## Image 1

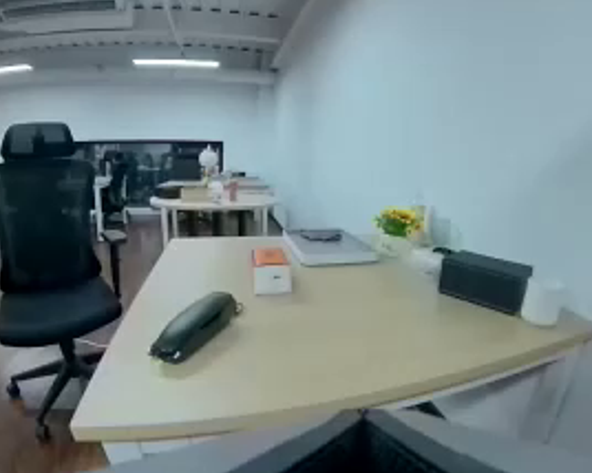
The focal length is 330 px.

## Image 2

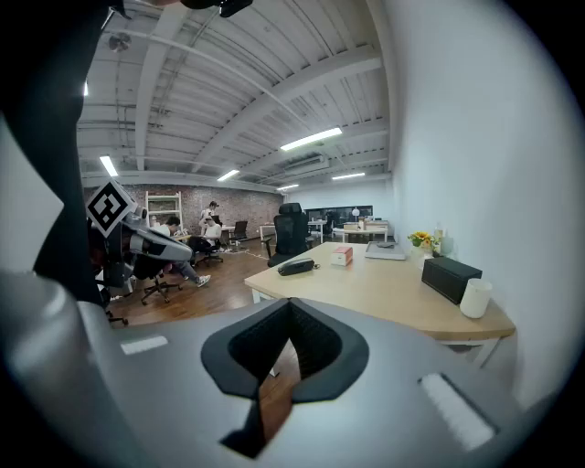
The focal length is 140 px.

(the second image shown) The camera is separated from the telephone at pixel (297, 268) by 0.65 m.
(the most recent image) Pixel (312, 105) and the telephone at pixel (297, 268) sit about 2.72 m from each other.
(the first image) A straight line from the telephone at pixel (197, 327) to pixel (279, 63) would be 5.05 m long.
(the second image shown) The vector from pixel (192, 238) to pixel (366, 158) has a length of 5.29 m.
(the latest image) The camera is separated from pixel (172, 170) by 3.52 m.
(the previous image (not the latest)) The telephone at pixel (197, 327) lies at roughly 0.54 m from the camera.
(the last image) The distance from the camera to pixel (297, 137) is 3.03 m.
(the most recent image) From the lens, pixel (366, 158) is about 3.79 m away.
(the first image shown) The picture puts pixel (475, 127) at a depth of 0.98 m.
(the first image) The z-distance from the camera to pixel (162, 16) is 3.89 m.
